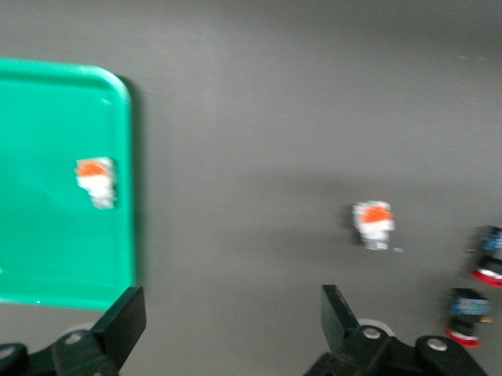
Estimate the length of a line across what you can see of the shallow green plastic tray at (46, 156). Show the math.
True span: about 33.5 cm
Edge pixels: (68, 64), (68, 307)
Span in the image = 307 - 64 = 243 px
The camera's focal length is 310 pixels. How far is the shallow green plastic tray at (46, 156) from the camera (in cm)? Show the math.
Distance = focal length * true span / span in the image = 310 * 33.5 / 243 = 42.7 cm
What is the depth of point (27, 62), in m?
0.362
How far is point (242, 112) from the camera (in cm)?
39.0
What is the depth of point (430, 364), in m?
0.089
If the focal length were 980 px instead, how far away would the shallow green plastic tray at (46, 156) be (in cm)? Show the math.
Distance = focal length * true span / span in the image = 980 * 33.5 / 243 = 135.1 cm
